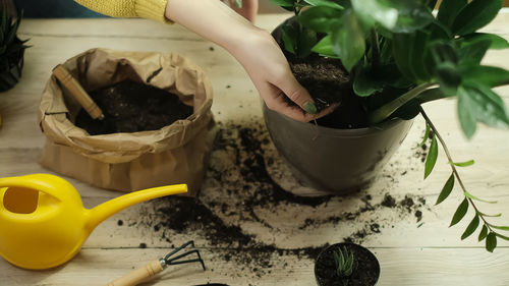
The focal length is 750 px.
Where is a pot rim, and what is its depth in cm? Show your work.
Location: (340, 131)
Opposite edges: (266, 119), (412, 120)
Size in pixels = √((412 - 266)² + (120 - 119)²) = 146 px
Real size ≈ 21.6 cm
Depth = focal length × real size / size in pixels = 750 × 21.6 / 146 = 111.0 cm
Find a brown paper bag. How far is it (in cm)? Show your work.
Location: (128, 149)
Opposite edges: (41, 126), (210, 122)
Size in pixels = √((210 - 41)² + (126 - 122)²) = 169 px
Real size ≈ 28.7 cm
Depth = focal length × real size / size in pixels = 750 × 28.7 / 169 = 127.4 cm
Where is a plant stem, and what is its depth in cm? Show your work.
Location: (451, 164)
Opposite edges: (420, 107), (490, 230)
Size in pixels = √((490 - 420)² + (230 - 107)²) = 142 px
Real size ≈ 20.3 cm
Depth = focal length × real size / size in pixels = 750 × 20.3 / 142 = 107.2 cm
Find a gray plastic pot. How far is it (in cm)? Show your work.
Location: (334, 151)
Opposite edges: (276, 147), (392, 154)
Size in pixels = √((392 - 276)² + (154 - 147)²) = 116 px
Real size ≈ 18.1 cm
Depth = focal length × real size / size in pixels = 750 × 18.1 / 116 = 117.0 cm
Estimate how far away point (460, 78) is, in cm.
82.0
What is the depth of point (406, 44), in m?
0.880
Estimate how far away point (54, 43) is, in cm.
148.6
